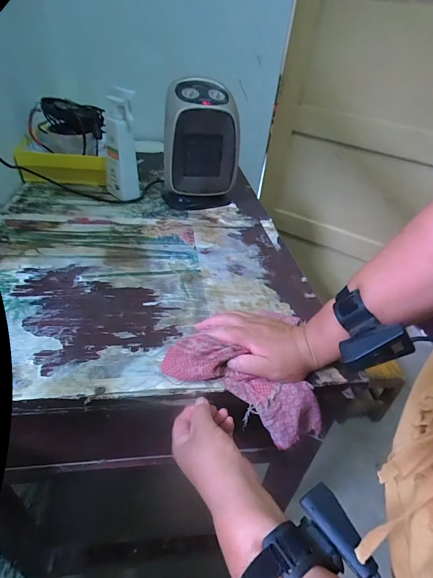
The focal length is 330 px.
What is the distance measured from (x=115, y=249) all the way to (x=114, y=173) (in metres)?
0.288

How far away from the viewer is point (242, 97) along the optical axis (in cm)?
132.0

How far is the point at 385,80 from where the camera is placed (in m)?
1.365

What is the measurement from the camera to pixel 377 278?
367 millimetres

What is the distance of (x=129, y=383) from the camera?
40.4cm

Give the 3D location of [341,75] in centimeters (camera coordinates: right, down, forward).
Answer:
(53.1, -91.0, 140.1)

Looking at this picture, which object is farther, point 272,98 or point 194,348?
point 272,98

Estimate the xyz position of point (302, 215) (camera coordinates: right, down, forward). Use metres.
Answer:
(0.454, -0.386, 1.728)

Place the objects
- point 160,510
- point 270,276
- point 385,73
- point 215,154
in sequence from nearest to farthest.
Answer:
1. point 270,276
2. point 215,154
3. point 160,510
4. point 385,73

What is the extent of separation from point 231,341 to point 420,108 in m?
1.378

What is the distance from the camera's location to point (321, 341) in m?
0.401

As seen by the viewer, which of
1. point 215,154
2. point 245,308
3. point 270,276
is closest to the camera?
point 245,308

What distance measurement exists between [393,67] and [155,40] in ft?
3.206

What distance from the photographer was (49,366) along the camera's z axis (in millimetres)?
416

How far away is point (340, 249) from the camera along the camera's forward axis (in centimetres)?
167.4

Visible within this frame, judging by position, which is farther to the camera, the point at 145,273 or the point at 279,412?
the point at 145,273

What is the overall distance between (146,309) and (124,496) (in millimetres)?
689

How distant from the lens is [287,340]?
1.373 ft

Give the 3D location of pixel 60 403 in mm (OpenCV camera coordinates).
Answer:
(-183, 134, 386)

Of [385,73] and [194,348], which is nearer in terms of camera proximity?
[194,348]

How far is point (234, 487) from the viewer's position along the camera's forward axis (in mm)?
307

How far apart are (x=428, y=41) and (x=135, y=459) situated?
1.619 meters

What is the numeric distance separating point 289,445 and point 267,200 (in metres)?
1.459
